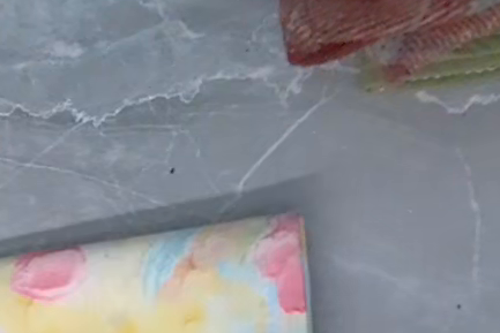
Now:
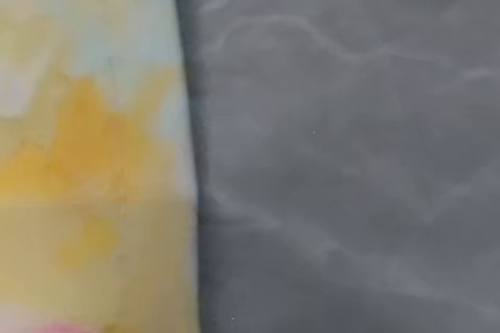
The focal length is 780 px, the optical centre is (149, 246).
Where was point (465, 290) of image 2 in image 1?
out of view
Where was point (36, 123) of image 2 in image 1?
out of view
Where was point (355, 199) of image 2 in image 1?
out of view
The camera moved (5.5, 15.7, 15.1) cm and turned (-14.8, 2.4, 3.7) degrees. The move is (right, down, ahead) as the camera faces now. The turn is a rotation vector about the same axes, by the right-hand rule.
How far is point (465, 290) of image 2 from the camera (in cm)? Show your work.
Same point in image 1: out of view, so can't triangulate
Depth by eye ≈ 11.3 cm
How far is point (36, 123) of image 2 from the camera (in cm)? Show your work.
Same point in image 1: out of view, so can't triangulate
Depth by eye ≈ 12.6 cm
